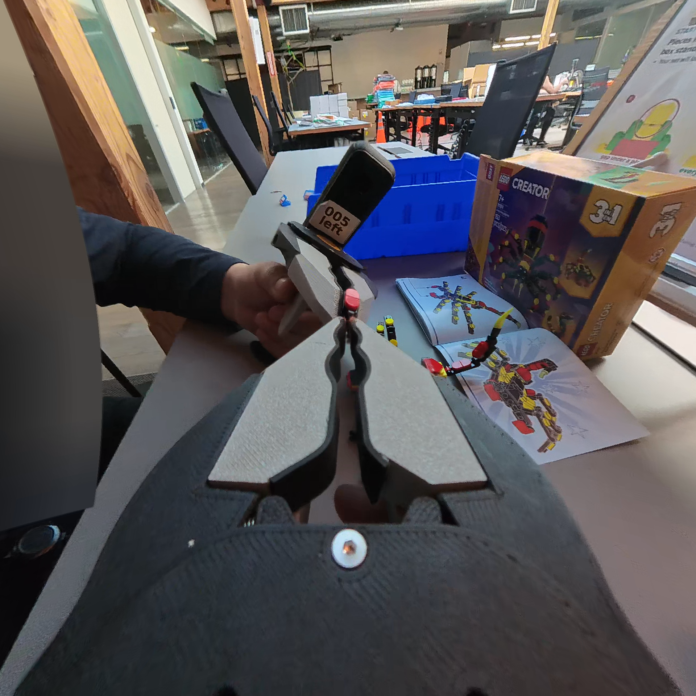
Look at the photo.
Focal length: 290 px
how far is the blue bin at pixel x=414, y=211 from the picture sheet at pixel x=546, y=406 in real life
A: 20.2 centimetres
B: 30.7 centimetres
C: 71.2 centimetres
D: 46.8 centimetres
B
The lego box at pixel x=583, y=244: more than 50 centimetres from the lens or not?
A: No
B: Yes
A
How far is the lego box at pixel x=583, y=244 to the spot at x=154, y=551?
A: 86.4 centimetres
B: 29.5 centimetres
C: 50.5 centimetres
D: 17.2 centimetres
B
Not the pixel distance, the real one: how far is the spot at x=575, y=76 from the spot at x=346, y=512?
A: 628.6 centimetres
B: 1183.1 centimetres
A
